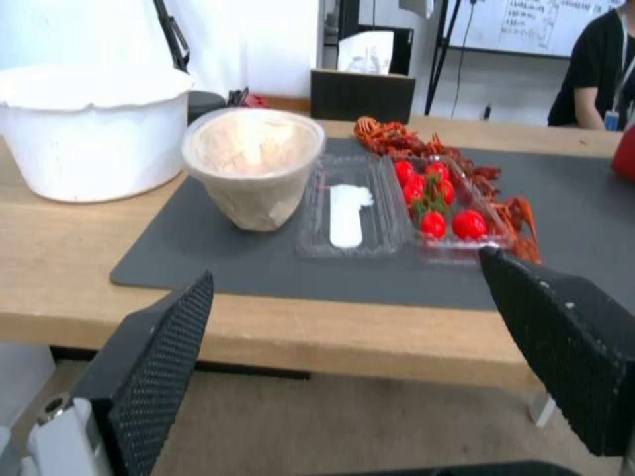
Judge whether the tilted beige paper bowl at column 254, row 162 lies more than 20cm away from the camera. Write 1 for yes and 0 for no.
1
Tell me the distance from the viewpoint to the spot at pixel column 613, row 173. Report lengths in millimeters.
around 556mm
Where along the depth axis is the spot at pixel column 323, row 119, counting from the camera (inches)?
around 28.5in
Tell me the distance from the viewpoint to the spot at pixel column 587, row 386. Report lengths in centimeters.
around 7.2cm
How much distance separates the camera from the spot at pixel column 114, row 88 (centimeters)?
around 48.7cm
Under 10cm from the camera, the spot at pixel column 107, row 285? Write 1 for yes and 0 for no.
0
